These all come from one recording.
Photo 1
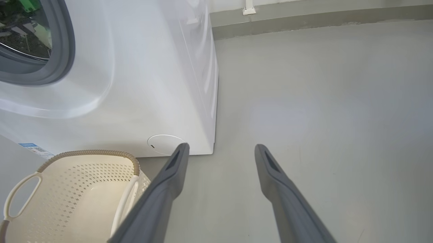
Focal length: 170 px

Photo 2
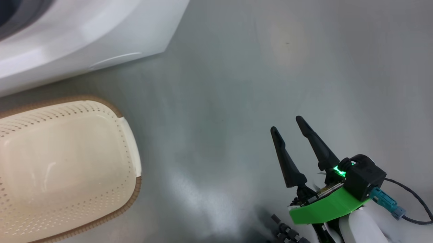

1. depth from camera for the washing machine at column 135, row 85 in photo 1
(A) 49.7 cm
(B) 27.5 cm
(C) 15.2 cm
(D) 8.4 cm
(B)
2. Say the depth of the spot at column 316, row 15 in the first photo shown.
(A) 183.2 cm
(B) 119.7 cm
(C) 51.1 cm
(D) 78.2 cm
(D)
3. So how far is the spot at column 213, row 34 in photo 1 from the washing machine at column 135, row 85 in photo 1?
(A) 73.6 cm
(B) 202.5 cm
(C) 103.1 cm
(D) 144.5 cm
(A)
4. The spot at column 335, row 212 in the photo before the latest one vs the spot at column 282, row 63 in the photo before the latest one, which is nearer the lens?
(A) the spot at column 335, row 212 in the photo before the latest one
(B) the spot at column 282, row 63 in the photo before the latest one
(A)
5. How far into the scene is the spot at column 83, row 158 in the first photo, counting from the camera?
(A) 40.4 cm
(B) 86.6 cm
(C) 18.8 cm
(A)
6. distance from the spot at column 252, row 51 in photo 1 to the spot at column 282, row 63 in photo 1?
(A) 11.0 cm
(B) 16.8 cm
(B)
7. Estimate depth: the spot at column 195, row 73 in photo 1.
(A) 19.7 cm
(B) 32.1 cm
(B)
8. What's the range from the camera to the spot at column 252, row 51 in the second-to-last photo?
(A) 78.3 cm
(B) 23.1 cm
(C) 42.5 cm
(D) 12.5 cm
(A)
